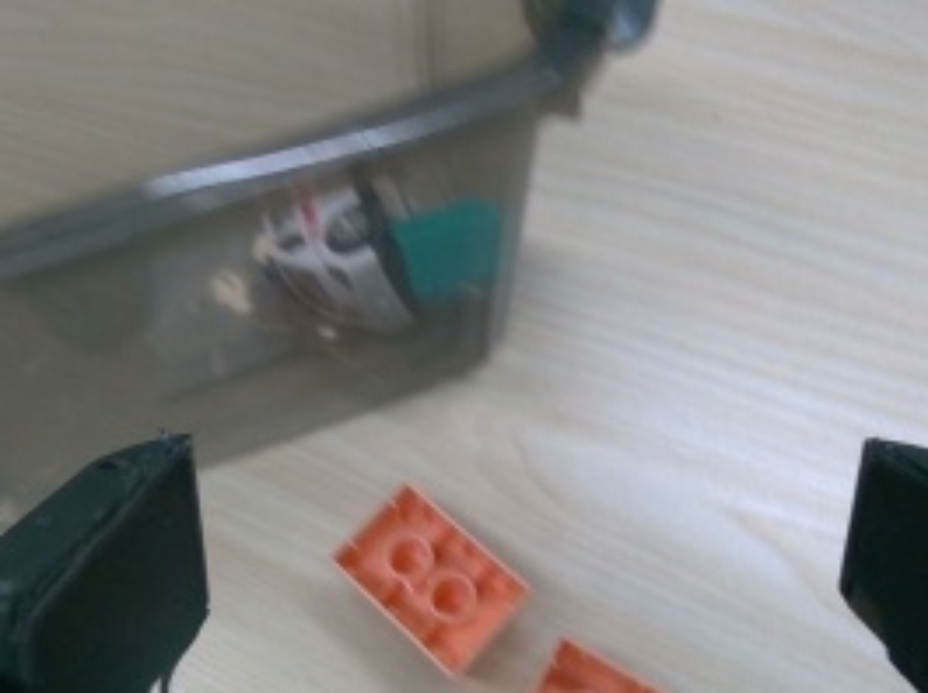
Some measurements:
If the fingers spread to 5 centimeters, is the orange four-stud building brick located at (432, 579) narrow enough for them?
Yep
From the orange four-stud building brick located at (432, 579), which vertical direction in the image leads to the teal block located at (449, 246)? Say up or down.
Up
